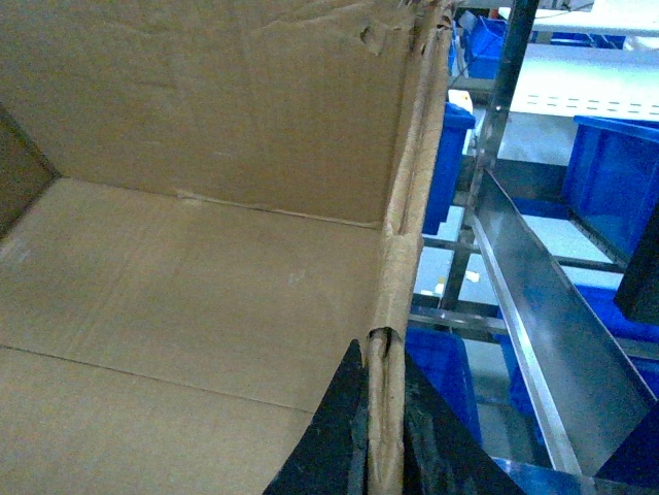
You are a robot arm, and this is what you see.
1. Check whether the surface at (346,269) lies at a greater depth than the surface at (353,349).
yes
2. Please report the distance between the lens and the surface at (455,142). Use millimeters.
approx. 581 mm
3. Tell me if the surface at (257,249) is nearer to the camera than 540 mm.
yes
4. How far is it from the surface at (353,349) over to the surface at (257,249)? Use millimeters.
approx. 232 mm
5. Need depth of the surface at (149,330) from the camera. Use millimeters.
approx. 274 mm
6. how far away is the surface at (422,114) from the camera in this shot
Use millimeters.
approx. 130 mm
7. Estimate depth: the surface at (511,296). Use millimeters.
approx. 554 mm
8. Could you work out the distance between the surface at (455,142) and the surface at (422,114)? Use millimeters.
approx. 487 mm
